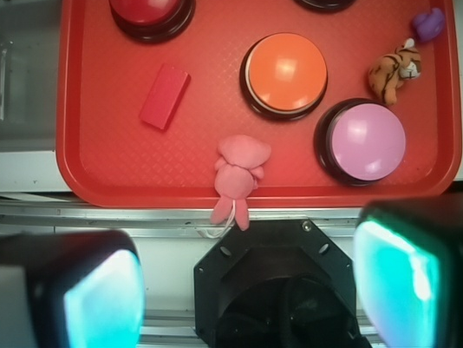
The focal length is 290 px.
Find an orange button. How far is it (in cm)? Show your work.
Location: (283, 74)
Edges: (243, 63), (326, 86)
Apparent size = sqrt((326 - 243)^2 + (86 - 63)^2) = 86 px
Physical size ≈ 7.8 cm
Depth = focal length * physical size / apparent size = 290 * 7.8 / 86 = 26.3 cm
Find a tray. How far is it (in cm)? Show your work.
Location: (91, 166)
Edges: (59, 69), (456, 69)
Apparent size = 456 - 59 = 397 px
Physical size ≈ 39.9 cm
Depth = focal length * physical size / apparent size = 290 * 39.9 / 397 = 29.1 cm
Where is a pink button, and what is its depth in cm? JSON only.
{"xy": [366, 139], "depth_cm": 25.7}
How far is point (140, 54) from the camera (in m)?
0.29
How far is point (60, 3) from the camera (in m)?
0.29
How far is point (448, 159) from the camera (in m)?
0.28
